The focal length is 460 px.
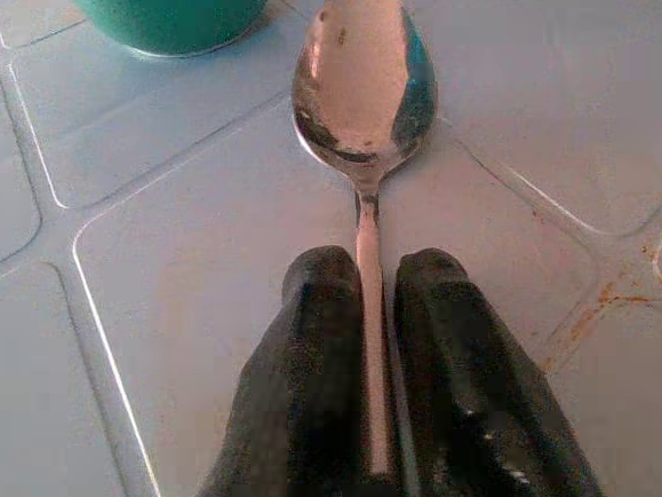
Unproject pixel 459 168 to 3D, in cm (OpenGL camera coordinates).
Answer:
(3.4, 2.1, -12.4)

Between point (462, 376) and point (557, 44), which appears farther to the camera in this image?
point (557, 44)

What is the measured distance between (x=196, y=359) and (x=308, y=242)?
3.7cm

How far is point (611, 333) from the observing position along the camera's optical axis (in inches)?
3.83

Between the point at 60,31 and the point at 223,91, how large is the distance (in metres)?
0.094

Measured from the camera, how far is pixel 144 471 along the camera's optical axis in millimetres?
87

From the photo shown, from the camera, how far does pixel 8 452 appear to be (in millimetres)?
91

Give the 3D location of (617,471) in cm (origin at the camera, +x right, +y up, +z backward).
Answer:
(5.0, -3.9, -8.2)

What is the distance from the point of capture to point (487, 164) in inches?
4.91

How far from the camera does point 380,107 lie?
0.430 ft

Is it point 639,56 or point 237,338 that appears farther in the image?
point 639,56

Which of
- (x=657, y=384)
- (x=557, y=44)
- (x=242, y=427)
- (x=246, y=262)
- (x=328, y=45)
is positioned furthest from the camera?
(x=557, y=44)

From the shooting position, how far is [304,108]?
0.136 m

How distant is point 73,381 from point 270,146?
78 mm

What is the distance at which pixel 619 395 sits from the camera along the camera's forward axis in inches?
3.53

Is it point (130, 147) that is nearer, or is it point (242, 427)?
point (242, 427)

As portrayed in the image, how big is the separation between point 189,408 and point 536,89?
0.131 m

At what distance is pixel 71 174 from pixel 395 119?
0.316 ft

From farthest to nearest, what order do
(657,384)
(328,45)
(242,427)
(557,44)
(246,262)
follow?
(557,44) → (328,45) → (246,262) → (657,384) → (242,427)

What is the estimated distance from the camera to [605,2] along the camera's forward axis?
0.549 feet

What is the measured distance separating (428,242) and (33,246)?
102mm

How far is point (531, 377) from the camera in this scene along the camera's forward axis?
0.222 feet

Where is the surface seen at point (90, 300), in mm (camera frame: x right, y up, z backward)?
(-57, -12, -110)
